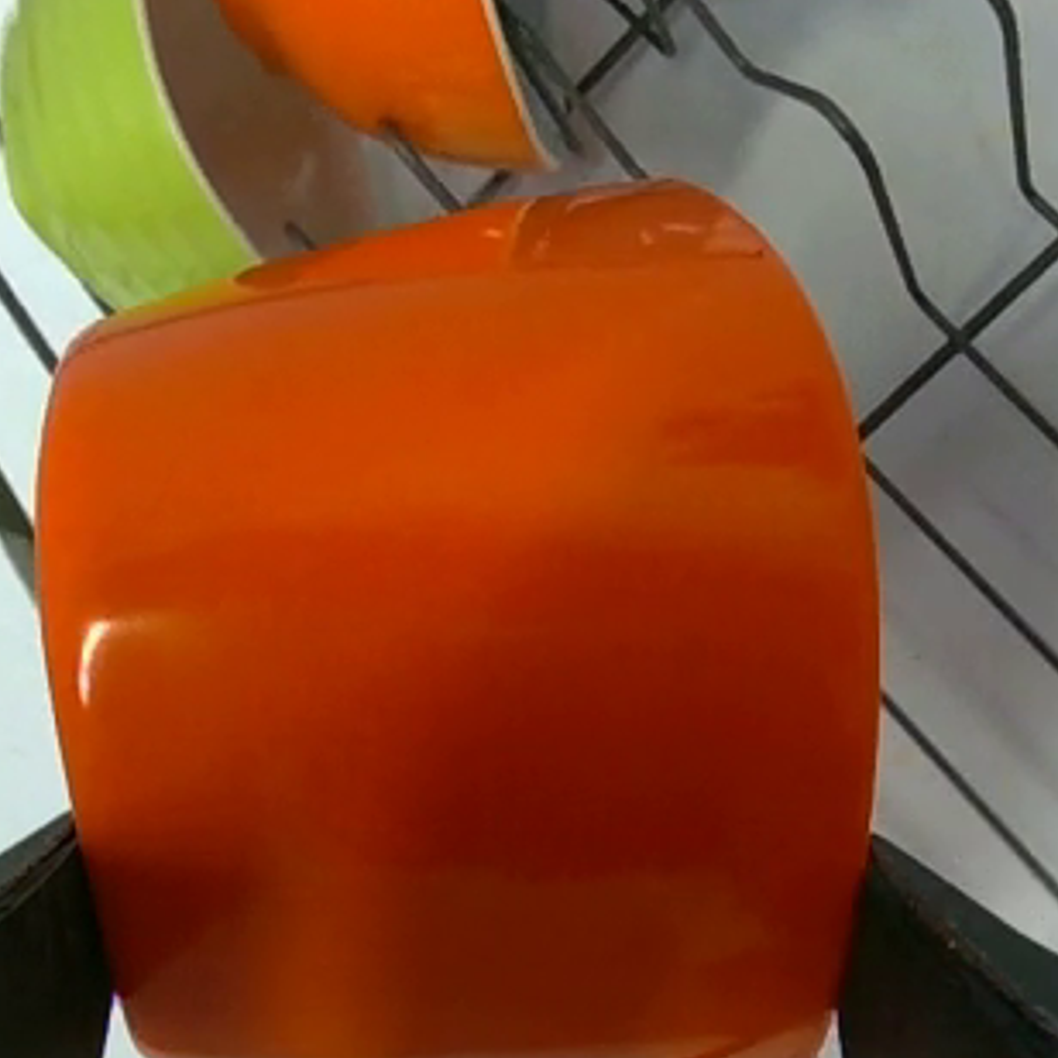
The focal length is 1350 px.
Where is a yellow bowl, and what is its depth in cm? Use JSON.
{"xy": [173, 159], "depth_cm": 24.1}
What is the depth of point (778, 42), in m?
0.315
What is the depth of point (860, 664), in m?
0.123
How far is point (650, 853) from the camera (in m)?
0.127
